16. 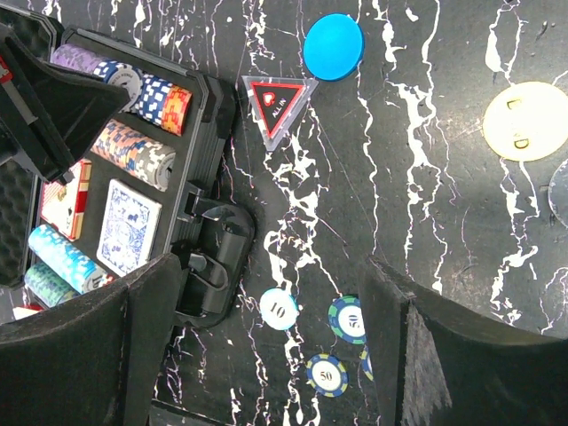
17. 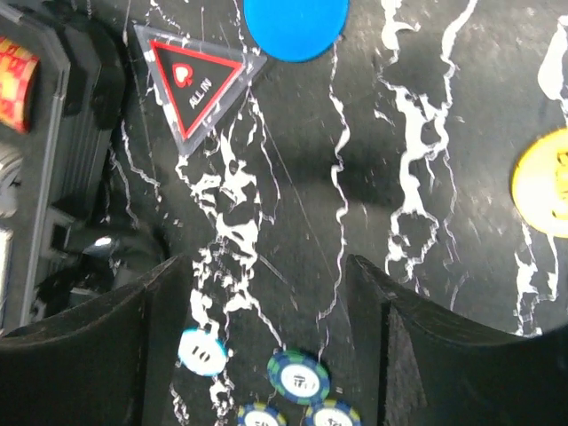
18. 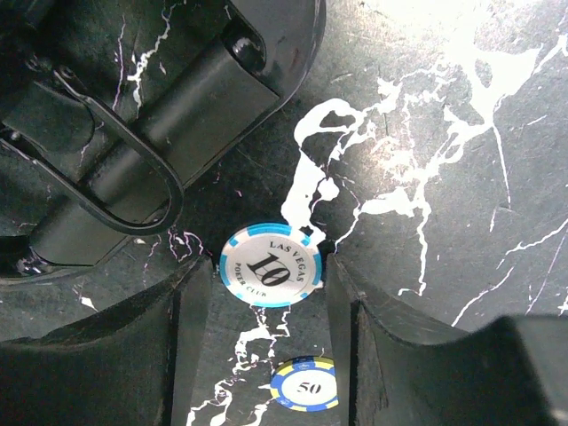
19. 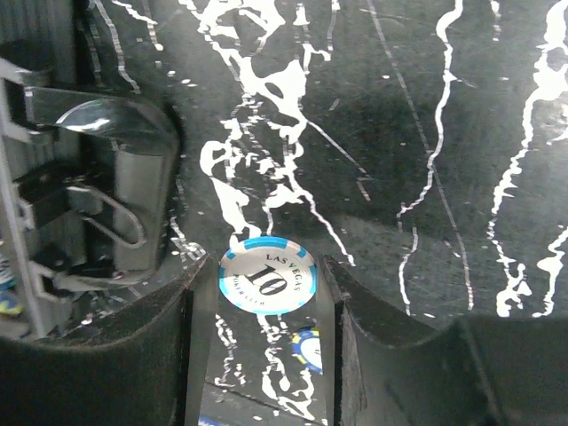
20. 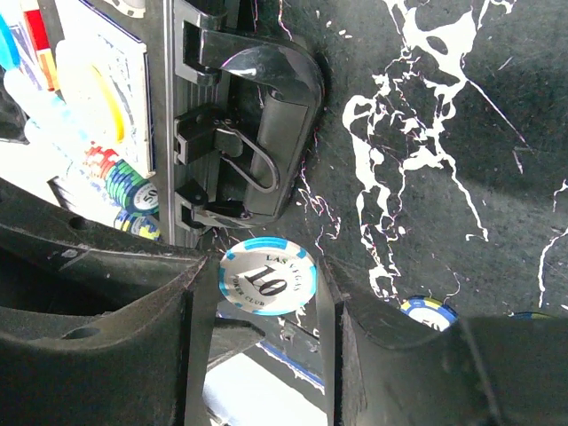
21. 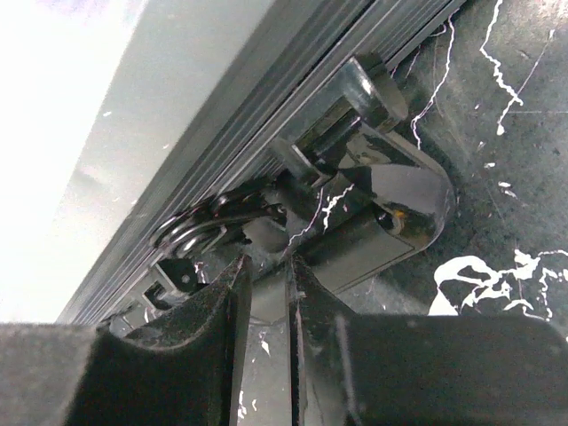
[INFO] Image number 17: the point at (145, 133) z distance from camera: 23cm.
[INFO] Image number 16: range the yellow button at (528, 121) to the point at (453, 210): 7cm.
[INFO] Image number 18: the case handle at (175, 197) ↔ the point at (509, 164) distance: 11cm.
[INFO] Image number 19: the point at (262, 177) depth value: 18cm.
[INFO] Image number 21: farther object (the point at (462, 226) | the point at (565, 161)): The point at (462, 226).
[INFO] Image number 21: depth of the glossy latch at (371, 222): 13cm.
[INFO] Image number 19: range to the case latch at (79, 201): 20cm.
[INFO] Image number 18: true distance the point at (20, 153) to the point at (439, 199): 13cm.
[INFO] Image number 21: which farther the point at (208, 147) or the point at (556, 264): The point at (556, 264).
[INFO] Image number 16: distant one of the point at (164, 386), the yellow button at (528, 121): The point at (164, 386).
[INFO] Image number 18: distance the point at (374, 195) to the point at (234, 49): 7cm.
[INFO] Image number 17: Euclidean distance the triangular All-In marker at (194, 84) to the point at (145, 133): 5cm.
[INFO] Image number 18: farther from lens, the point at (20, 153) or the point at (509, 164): The point at (509, 164).
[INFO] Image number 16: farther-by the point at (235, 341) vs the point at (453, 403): 33cm.
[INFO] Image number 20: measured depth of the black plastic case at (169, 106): 19cm.
